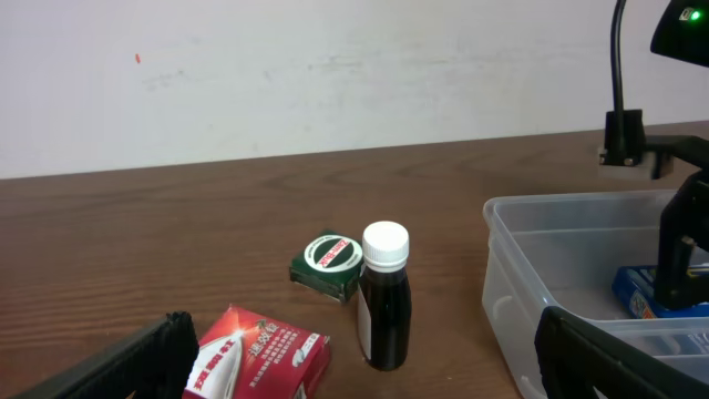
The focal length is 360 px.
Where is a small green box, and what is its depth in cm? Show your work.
Position in the image: (326, 266)
Endpoints: (317, 290), (342, 235)
Span in the image = sqrt((342 - 317)^2 + (290 - 235)^2) = 60 px
Real span: about 6.0 cm
Distance from the camera = focal length * real span / span in the image = 360 * 6.0 / 60 = 36.0 cm
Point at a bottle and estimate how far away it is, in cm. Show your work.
Position in the image: (384, 292)
Endpoints: (359, 296), (410, 296)
Span in the image = 410 - 359 = 51 px
Real span: about 3.5 cm
Distance from the camera = focal length * real span / span in the image = 360 * 3.5 / 51 = 24.7 cm
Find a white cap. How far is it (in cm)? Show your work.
Position in the image: (384, 239)
Endpoints: (385, 222), (385, 272)
Span in the image = 272 - 222 = 50 px
Real span: about 3.2 cm
Distance from the camera = focal length * real span / span in the image = 360 * 3.2 / 50 = 23.0 cm
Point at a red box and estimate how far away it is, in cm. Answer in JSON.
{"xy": [261, 360], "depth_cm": 24.0}
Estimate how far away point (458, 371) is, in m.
0.267
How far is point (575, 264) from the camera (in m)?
0.299
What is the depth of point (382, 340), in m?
0.252
